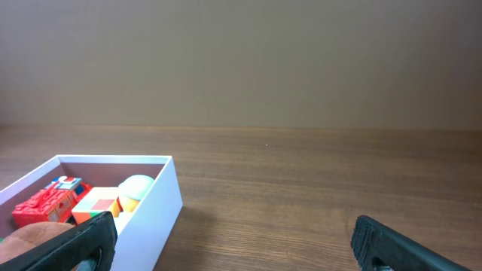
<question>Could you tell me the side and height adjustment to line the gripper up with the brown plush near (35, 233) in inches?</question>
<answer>Left by 7.7 inches, then down by 4.4 inches.</answer>
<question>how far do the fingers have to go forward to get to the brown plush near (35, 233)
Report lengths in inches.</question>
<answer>Around 3.9 inches.</answer>
